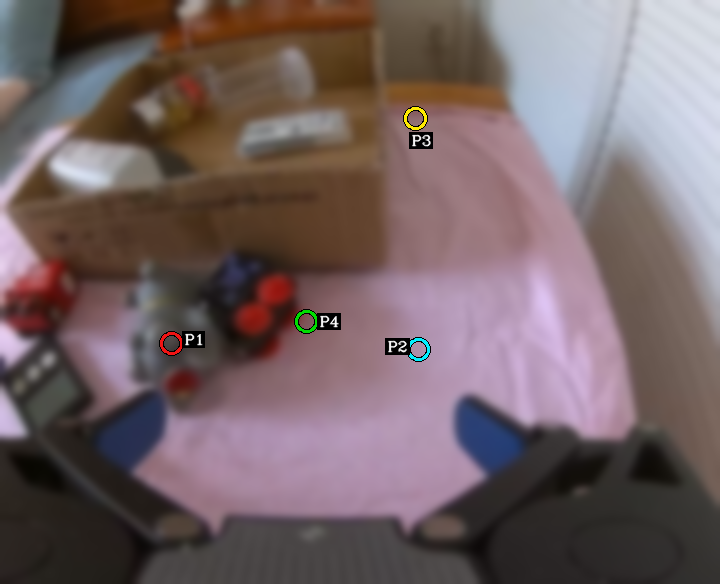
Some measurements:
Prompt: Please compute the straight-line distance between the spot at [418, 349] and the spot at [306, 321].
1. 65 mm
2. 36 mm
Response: 1

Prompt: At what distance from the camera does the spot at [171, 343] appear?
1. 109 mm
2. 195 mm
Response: 2

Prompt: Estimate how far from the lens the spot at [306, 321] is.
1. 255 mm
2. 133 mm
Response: 1

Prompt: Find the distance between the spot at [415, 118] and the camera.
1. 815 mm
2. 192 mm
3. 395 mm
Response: 3

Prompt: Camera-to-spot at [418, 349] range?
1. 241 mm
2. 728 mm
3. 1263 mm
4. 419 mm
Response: 1

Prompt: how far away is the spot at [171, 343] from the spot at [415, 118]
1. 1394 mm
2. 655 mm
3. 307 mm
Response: 3

